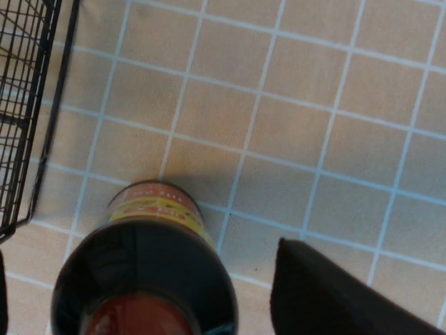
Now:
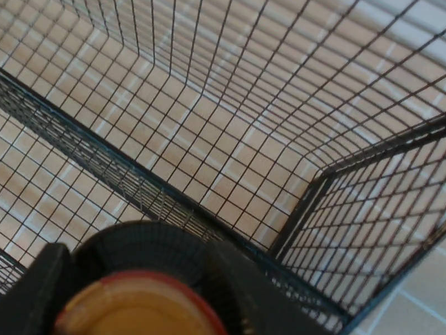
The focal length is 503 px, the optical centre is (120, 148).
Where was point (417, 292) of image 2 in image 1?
out of view
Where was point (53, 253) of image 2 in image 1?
on the gripper
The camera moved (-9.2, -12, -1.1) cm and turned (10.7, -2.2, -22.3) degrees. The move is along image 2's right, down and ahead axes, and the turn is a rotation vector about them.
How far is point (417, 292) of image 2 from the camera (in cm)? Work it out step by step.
Match in image 1: out of view, so can't triangulate
Estimated depth ≈ 34.8 cm
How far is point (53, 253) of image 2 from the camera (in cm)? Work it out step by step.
Match in image 1: it moves with the camera, so can't triangulate
Estimated depth ≈ 10.8 cm
